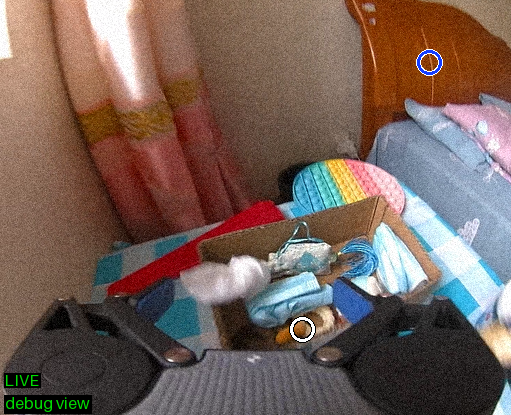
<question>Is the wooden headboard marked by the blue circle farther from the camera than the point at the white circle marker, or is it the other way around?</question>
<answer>The wooden headboard marked by the blue circle is further away.</answer>
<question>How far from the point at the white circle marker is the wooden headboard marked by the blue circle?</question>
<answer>Around 125.7 cm.</answer>
